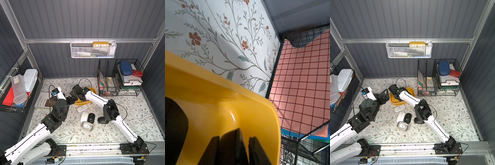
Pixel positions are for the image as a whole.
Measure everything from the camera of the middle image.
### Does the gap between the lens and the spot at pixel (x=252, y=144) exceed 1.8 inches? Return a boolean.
True

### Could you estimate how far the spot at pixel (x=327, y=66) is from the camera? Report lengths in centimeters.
23.0 centimeters

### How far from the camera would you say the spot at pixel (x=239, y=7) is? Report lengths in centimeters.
18.1 centimeters

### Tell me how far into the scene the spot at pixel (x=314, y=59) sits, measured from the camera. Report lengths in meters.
0.257 meters

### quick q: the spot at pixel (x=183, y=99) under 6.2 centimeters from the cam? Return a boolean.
False

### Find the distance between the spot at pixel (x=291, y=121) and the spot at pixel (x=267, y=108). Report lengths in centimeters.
10.3 centimeters

